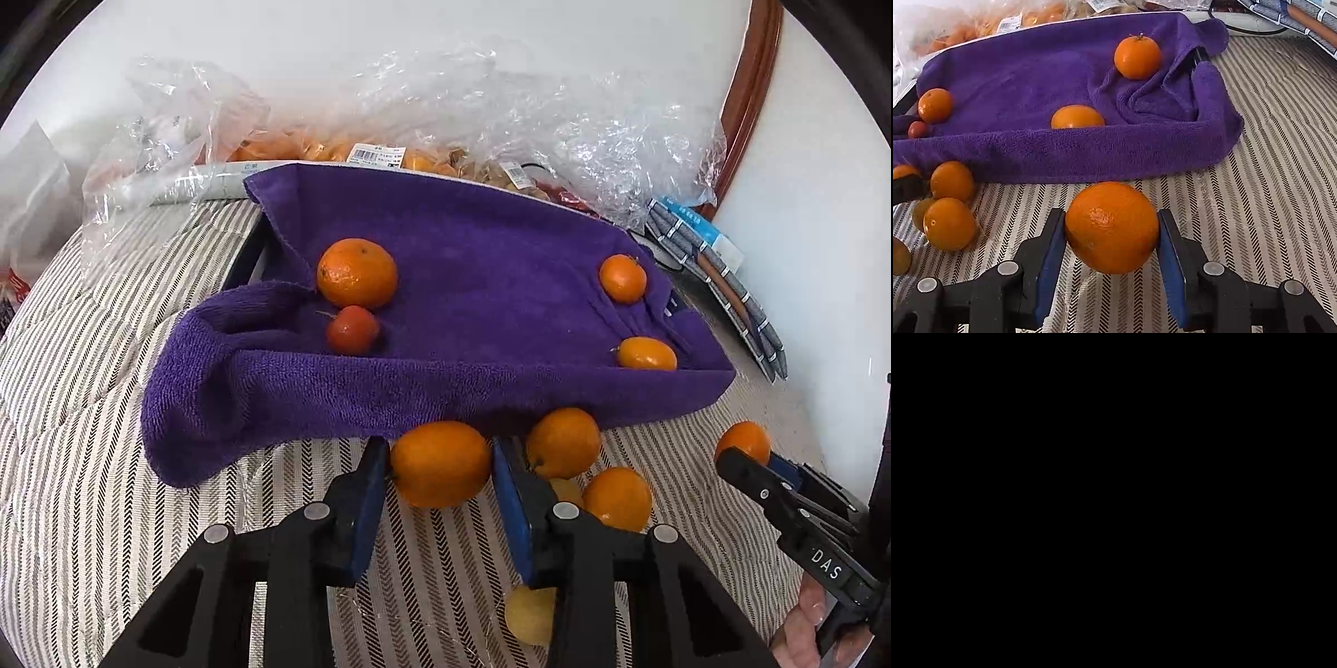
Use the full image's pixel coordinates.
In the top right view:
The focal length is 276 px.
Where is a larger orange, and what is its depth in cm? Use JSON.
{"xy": [1112, 225], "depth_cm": 10.0}
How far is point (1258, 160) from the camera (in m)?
0.166
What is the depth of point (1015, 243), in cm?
14.8
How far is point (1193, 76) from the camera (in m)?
0.199
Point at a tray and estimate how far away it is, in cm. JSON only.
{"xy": [1060, 150], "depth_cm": 16.0}
